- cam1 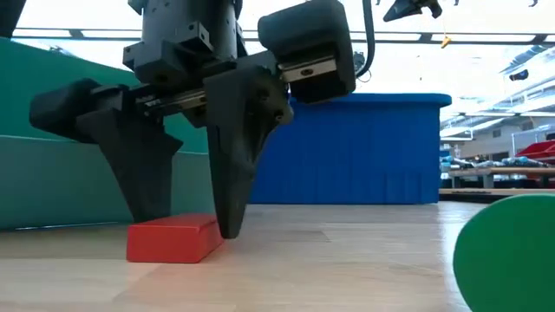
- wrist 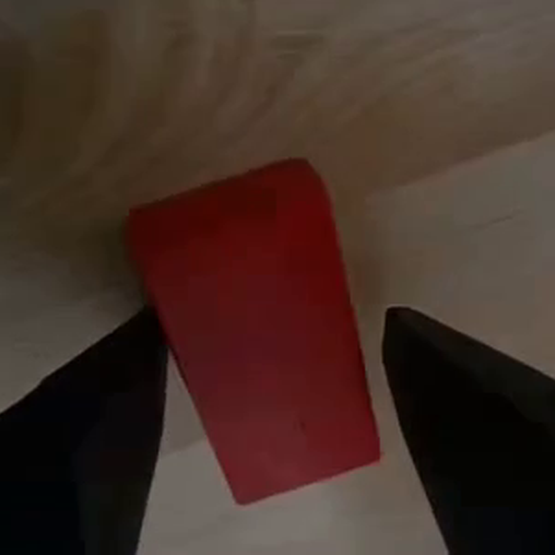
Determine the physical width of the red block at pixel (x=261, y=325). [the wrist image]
1.1 inches.
